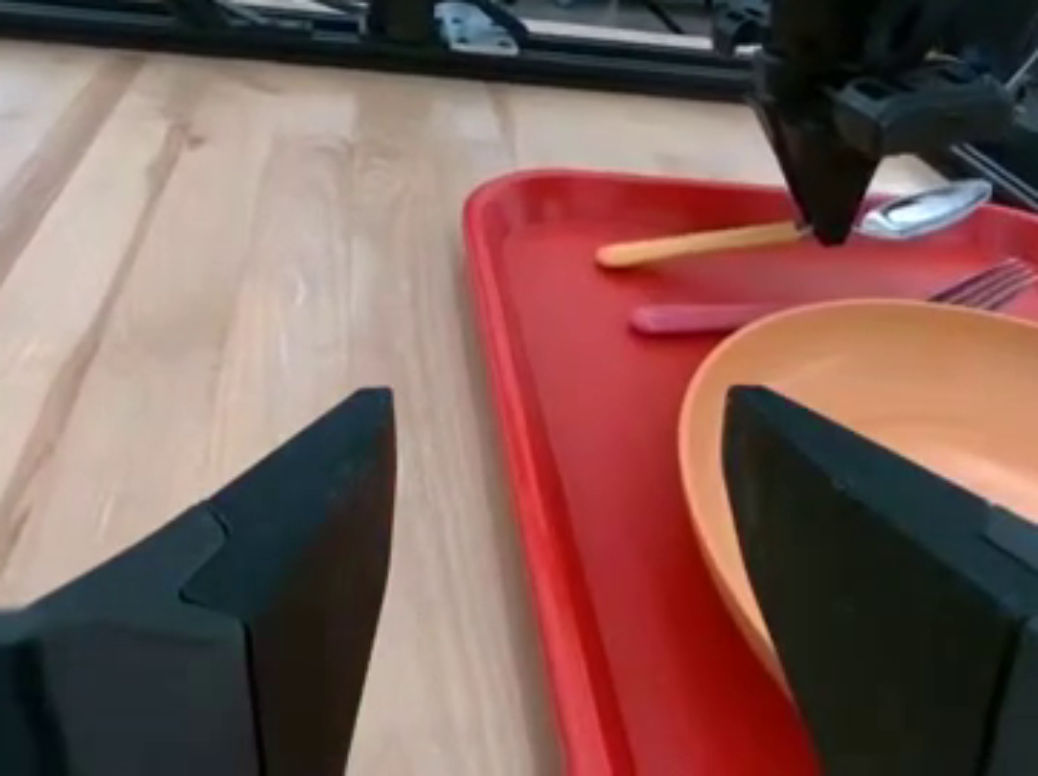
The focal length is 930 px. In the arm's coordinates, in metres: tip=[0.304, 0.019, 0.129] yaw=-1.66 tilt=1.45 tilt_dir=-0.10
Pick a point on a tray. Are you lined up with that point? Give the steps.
Tray: pixel (671, 705)
Where the gripper would land, going straight down: below the picture
Gap right in the picture: about 0.057 m
Gap up in the picture: about 0.070 m
Picture right, in the arm's axes = (cos(yaw), sin(yaw)) = (cos(-1.66), sin(-1.66)) = (-0.089, -0.996)
Picture up, in the arm's axes = (-sin(yaw), cos(yaw)) = (0.996, -0.089)
Move = gap right * picture right + gap up * picture up = 0.057 * (-0.089, -0.996) + 0.070 * (0.996, -0.089) = (0.065, -0.063) m
Goal = tip + move = (0.304, 0.019) + (0.065, -0.063) = (0.369, -0.044) m
Distance to move = sqrt(0.065^2 + (-0.063)^2) = 0.091 m
Lined up (within 0.02 m)? 0.091 >= 0.02, so no
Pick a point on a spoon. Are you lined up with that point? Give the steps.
Spoon: pixel (918, 214)
Where the gripper would land, going straight down: below the picture
Gap right in the picture: about 0.222 m
Gap up in the picture: about 0.325 m
Picture right, in the arm's axes = (cos(yaw), sin(yaw)) = (cos(-1.66), sin(-1.66)) = (-0.089, -0.996)
Picture up, in the arm's axes = (-sin(yaw), cos(yaw)) = (0.996, -0.089)
Move = gap right * picture right + gap up * picture up = 0.222 * (-0.089, -0.996) + 0.325 * (0.996, -0.089) = (0.304, -0.250) m
Goal = tip + move = (0.304, 0.019) + (0.304, -0.250) = (0.608, -0.231) m
Distance to move = sqrt(0.304^2 + (-0.250)^2) = 0.394 m
Lined up (within 0.02 m)? 0.394 >= 0.02, so no
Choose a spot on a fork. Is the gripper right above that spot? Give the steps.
Fork: pixel (1002, 283)
Where the gripper would land, going straight down: below the picture
Gap right in the picture: about 0.279 m
Gap up in the picture: about 0.327 m
Picture right, in the arm's axes = (cos(yaw), sin(yaw)) = (cos(-1.66), sin(-1.66)) = (-0.089, -0.996)
Picture up, in the arm's axes = (-sin(yaw), cos(yaw)) = (0.996, -0.089)
Move = gap right * picture right + gap up * picture up = 0.279 * (-0.089, -0.996) + 0.327 * (0.996, -0.089) = (0.301, -0.307) m
Goal = tip + move = (0.304, 0.019) + (0.301, -0.307) = (0.605, -0.288) m
Distance to move = sqrt(0.301^2 + (-0.307)^2) = 0.430 m
Lined up (within 0.02 m)? 0.430 >= 0.02, so no
